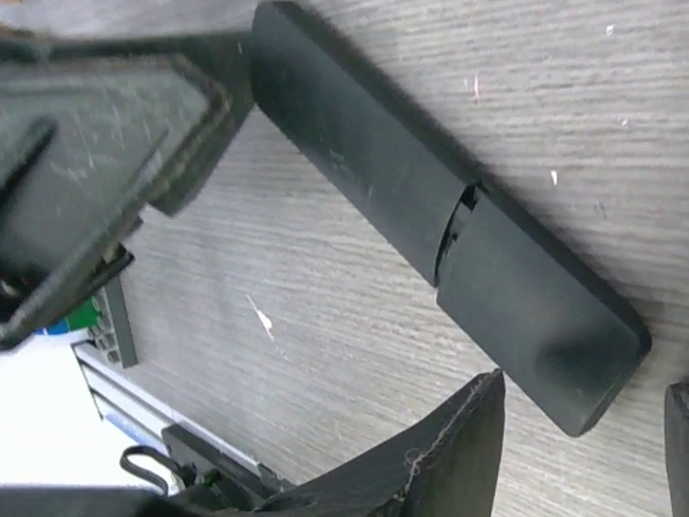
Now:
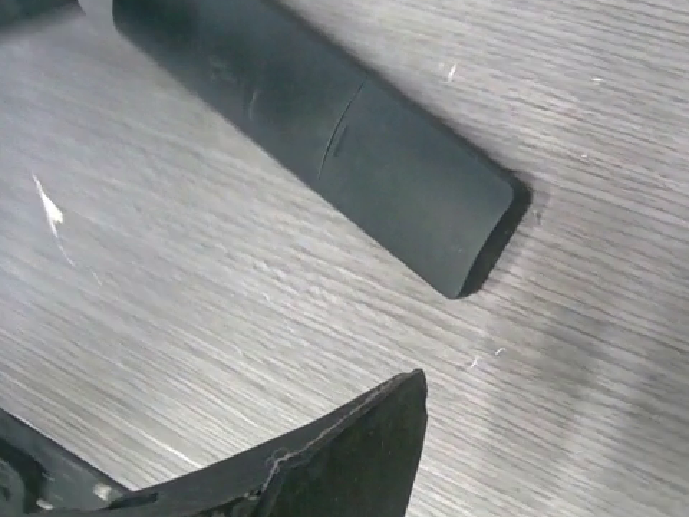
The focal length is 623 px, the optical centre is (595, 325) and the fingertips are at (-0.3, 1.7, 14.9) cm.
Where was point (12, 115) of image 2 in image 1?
[221, 251]
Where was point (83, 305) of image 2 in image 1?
[305, 391]
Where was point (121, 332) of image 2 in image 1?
[332, 409]
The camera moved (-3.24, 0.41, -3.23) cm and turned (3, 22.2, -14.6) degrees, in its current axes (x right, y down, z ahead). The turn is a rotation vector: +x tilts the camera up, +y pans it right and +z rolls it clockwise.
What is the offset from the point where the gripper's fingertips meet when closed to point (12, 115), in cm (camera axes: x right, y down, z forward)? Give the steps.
Same point in image 1: (221, 251)
Lens distortion: small
With the camera's turn undone = (221, 251) rotated by (-3, -22.2, 14.6) degrees = (-178, 93)
Shift in x = -178 - 12 = -190 px
Pixels from centre = -178 - 595 = -773 px
Depth = (focal length * move right - pixels from centre * move ahead) / shift = (623 * (-3.24) - (-773) * (-3.23)) / (-190) = (-2018.52 - 2496.79) / (-190) = -4515.31 / (-190) = 23.8 cm
Right of the camera ≈ -22.5 cm
Down from the camera ≈ -8.1 cm
Offset = (right, down, depth) - fingertips = (-22.5, -8.1, 23.8) - (-0.3, 1.7, 14.9) = (-22.2, -9.8, 8.9) cm
Between the fingers? no
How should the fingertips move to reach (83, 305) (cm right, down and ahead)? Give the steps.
Same point in image 1: (305, 391)
Lens distortion: small
With the camera's turn undone = (305, 391) rotated by (-3, -22.2, 14.6) degrees = (-93, 313)
Shift in x = -93 - 83 = -176 px
Pixels from centre = -93 - 595 = -688 px
Depth = (focal length * move right - pixels from centre * move ahead) / shift = (623 * (-3.24) - (-688) * (-3.23)) / (-176) = (-2018.52 - 2222.24) / (-176) = -4240.76 / (-176) = 24.1 cm
Right of the camera ≈ -20.1 cm
Down from the camera ≈ -0.8 cm
Offset = (right, down, depth) - fingertips = (-20.1, -0.8, 24.1) - (-0.3, 1.7, 14.9) = (-19.8, -2.5, 9.2) cm
Between the fingers? no
